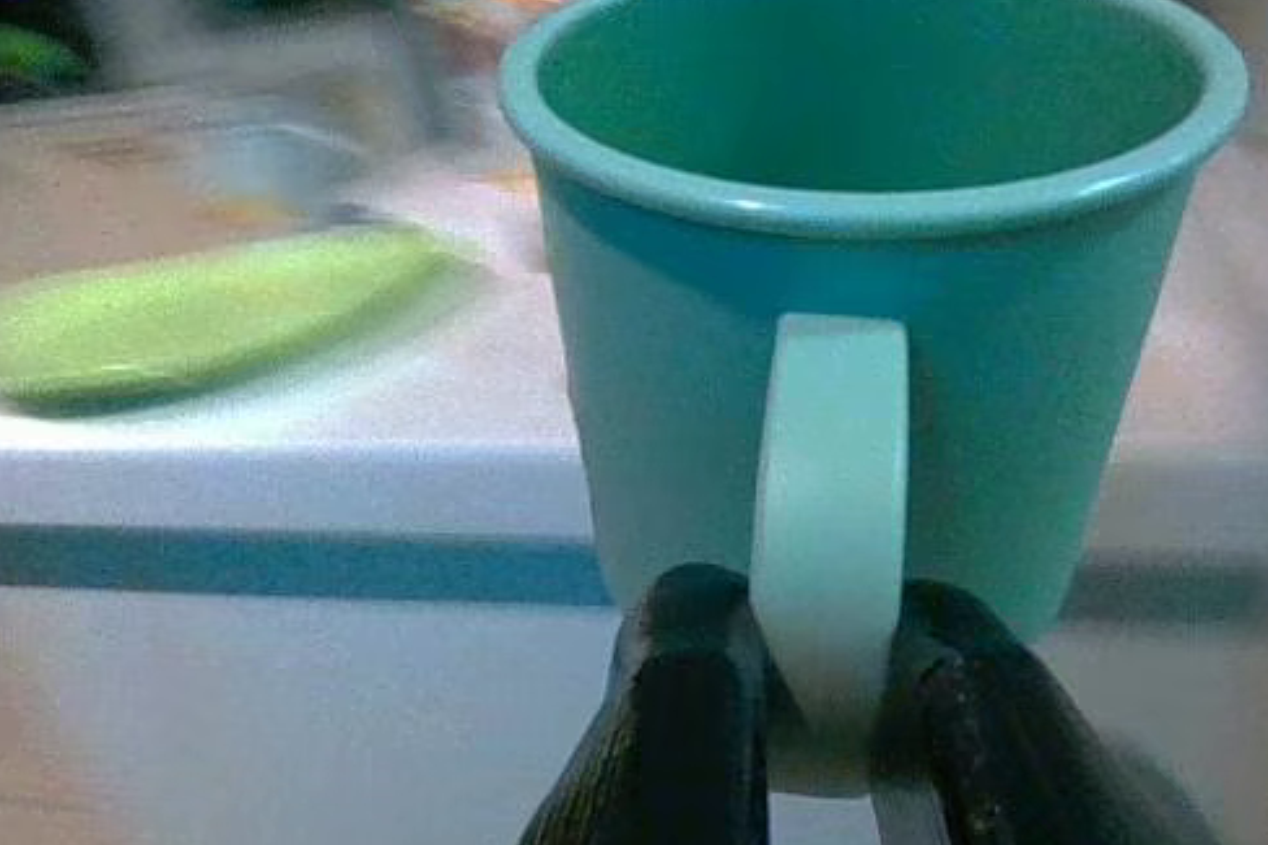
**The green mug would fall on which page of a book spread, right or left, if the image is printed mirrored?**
left

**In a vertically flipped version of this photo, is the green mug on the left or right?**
right

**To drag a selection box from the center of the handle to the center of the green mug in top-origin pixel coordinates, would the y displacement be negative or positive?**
negative

